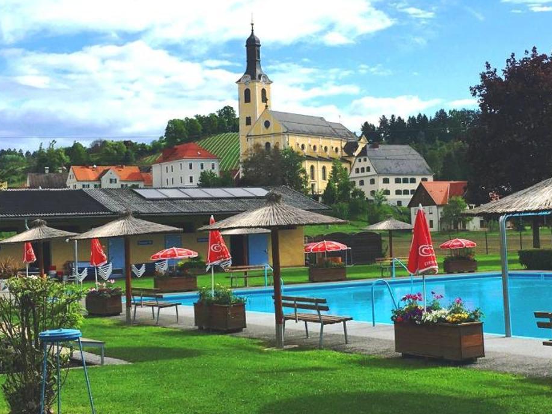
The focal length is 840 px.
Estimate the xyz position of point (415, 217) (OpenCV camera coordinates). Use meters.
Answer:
(2.22, 0.16, 13.07)

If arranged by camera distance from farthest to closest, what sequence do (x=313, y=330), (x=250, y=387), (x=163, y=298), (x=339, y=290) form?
(x=339, y=290) > (x=163, y=298) > (x=313, y=330) > (x=250, y=387)

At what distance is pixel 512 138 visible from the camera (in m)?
38.2

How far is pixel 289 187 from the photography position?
50720 mm

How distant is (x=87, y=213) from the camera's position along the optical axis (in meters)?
36.9

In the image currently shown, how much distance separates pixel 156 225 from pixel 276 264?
20.3 ft

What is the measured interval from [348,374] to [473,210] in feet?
8.91

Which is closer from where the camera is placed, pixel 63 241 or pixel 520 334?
pixel 520 334

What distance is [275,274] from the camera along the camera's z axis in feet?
47.8

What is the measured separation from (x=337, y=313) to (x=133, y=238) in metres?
17.0

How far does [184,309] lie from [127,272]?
343cm

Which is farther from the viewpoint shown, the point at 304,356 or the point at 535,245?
the point at 535,245

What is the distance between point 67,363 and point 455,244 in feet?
71.7

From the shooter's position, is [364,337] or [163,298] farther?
[163,298]

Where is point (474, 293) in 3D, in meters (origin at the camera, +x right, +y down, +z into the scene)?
(6.71, 2.91, 27.81)

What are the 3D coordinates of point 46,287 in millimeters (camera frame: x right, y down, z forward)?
(-2364, 831, 8902)

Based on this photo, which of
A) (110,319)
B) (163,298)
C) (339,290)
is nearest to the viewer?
(110,319)

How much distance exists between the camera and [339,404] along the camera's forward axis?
894 centimetres

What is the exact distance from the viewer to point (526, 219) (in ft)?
140

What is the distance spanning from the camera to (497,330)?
60.1ft

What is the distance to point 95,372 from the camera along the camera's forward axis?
38.9 ft

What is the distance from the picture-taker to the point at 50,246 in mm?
36948

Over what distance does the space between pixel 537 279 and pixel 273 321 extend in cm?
1750
